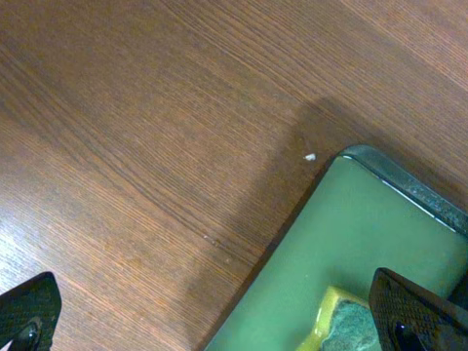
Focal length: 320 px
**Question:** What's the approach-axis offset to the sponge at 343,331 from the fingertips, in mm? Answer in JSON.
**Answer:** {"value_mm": 122}

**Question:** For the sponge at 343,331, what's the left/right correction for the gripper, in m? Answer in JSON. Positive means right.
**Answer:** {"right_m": 0.114}

